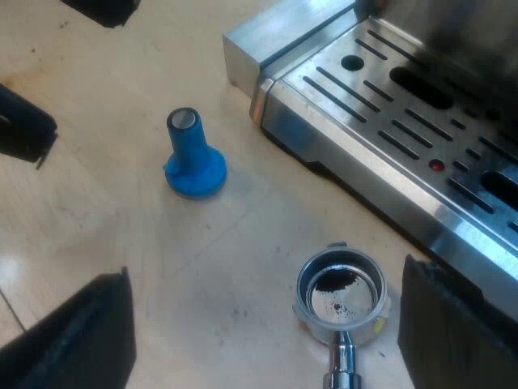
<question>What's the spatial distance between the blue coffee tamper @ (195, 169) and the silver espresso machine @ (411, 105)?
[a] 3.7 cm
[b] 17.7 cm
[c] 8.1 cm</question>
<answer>b</answer>
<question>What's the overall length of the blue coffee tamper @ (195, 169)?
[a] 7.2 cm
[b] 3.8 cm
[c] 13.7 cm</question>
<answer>a</answer>
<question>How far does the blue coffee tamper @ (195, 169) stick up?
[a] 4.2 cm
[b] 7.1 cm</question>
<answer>b</answer>
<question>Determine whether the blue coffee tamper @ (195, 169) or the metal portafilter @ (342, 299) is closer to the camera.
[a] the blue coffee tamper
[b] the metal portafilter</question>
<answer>b</answer>
